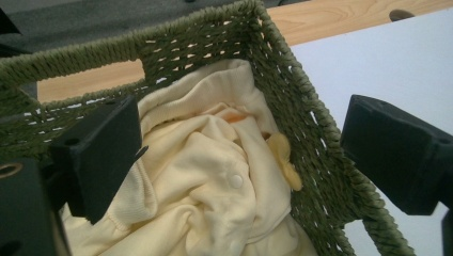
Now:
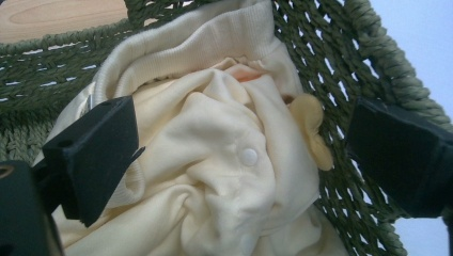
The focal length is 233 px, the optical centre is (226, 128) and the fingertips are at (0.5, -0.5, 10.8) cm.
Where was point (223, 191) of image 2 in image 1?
[217, 208]
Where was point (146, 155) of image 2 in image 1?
[159, 181]
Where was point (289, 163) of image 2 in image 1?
[266, 185]
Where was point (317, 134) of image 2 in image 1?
[289, 163]
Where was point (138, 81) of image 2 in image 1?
[152, 124]
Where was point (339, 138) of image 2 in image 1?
[304, 165]
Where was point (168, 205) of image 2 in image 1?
[175, 220]
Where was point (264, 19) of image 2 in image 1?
[245, 77]
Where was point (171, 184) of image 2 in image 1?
[178, 204]
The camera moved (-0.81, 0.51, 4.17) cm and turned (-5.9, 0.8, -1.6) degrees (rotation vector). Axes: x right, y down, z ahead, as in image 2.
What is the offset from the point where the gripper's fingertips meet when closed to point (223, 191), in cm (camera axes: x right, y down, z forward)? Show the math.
Same point in image 1: (217, 208)
Lens distortion: small
Corrected for the turn = (217, 208) rotated by (5.9, -0.8, 1.6) degrees = (212, 182)
Disparity in x = 212 - 223 = -11 px
Pixels from centre = 212 - 226 = -14 px
Depth = (focal length × move right - pixels from centre × move ahead) / disparity = (233 × (-0.81) - (-14) × 4.17) / (-11) = (-188.73 - (-58.38)) / (-11) = -130.35 / (-11) = 11.8 cm
Right of the camera = (x - centre x) × depth / focal length = (223 - 226) × 11.8 / 233 = -0.2 cm
Down from the camera = (y - centre y) × depth / focal length = (191 - 128) × 11.8 / 233 = 3.2 cm
From the fingertips = (right, down, depth) - fingertips = (-0.2, 3.2, 11.8) - (0.5, -0.5, 10.8) = (-0.7, 3.7, 1.0) cm
Between the fingers? no
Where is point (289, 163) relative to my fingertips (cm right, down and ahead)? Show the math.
Same point in image 1: (266, 185)
Lens distortion: small
Corrected for the turn = (266, 185) rotated by (5.9, -0.8, 1.6) degrees = (261, 161)
Disparity in x = 261 - 289 = -28 px
Pixels from centre = 261 - 226 = 35 px
Depth = (focal length × move right - pixels from centre × move ahead) / disparity = (233 × (-0.81) - 35 × 4.17) / (-28) = (-188.73 - 145.95) / (-28) = -334.68 / (-28) = 12.0 cm
Right of the camera = (x - centre x) × depth / focal length = (289 - 226) × 12.0 / 233 = 3.2 cm
Down from the camera = (y - centre y) × depth / focal length = (163 - 128) × 12.0 / 233 = 1.8 cm
From the fingertips = (right, down, depth) - fingertips = (3.2, 1.8, 12.0) - (0.5, -0.5, 10.8) = (2.7, 2.3, 1.2) cm
Between the fingers? no
